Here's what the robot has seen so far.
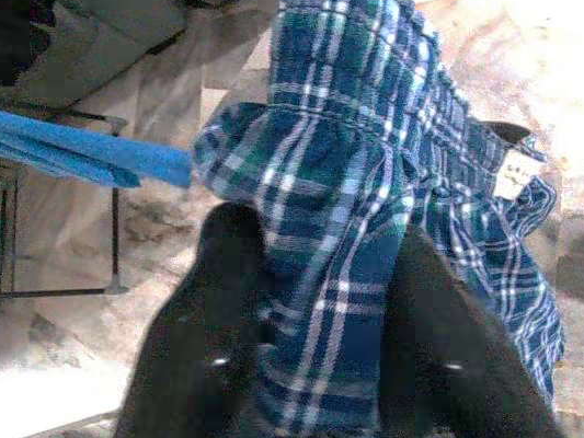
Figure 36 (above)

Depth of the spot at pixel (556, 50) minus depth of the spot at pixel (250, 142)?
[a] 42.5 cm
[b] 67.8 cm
b
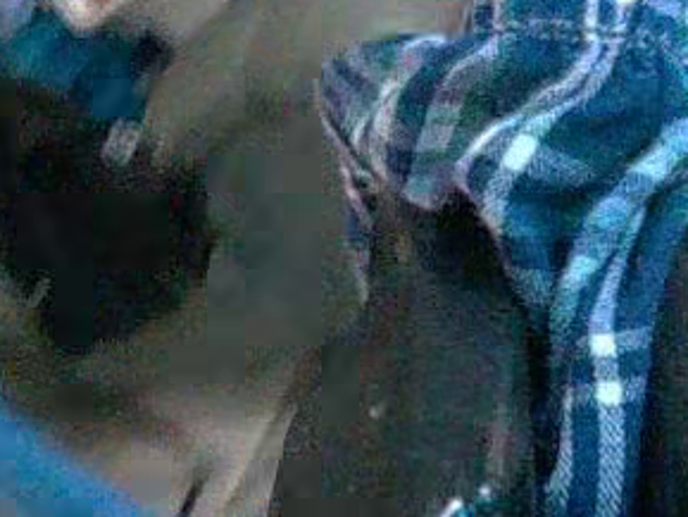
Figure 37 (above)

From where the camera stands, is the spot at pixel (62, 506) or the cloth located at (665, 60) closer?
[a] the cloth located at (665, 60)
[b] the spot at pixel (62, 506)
a
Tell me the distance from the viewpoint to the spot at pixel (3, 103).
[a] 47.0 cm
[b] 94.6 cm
b
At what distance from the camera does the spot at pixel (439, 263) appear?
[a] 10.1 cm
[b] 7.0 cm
b
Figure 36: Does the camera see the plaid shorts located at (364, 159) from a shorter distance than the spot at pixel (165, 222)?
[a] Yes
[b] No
a
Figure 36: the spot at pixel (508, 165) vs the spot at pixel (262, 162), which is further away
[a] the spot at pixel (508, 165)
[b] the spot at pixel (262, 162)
a
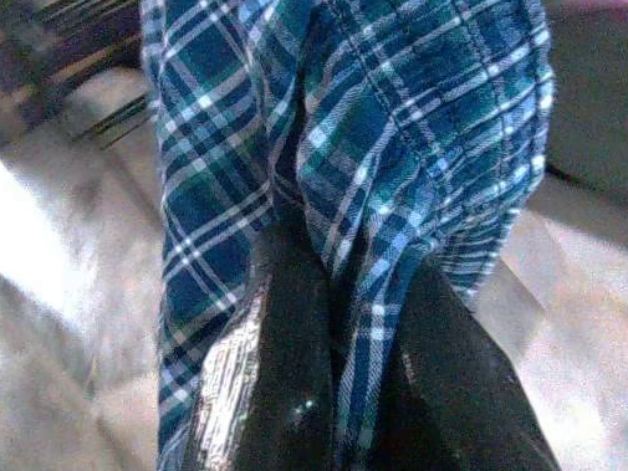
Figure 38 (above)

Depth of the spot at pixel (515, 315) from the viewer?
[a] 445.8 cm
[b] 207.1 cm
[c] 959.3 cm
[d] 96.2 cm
d
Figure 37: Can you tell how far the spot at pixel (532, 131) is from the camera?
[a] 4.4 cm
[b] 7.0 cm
b
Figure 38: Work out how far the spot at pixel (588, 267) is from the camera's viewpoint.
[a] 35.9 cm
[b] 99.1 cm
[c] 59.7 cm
b
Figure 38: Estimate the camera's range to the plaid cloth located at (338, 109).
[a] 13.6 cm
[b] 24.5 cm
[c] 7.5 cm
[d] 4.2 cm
c
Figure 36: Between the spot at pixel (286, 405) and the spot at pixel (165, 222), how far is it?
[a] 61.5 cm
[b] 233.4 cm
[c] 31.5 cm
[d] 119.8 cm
d
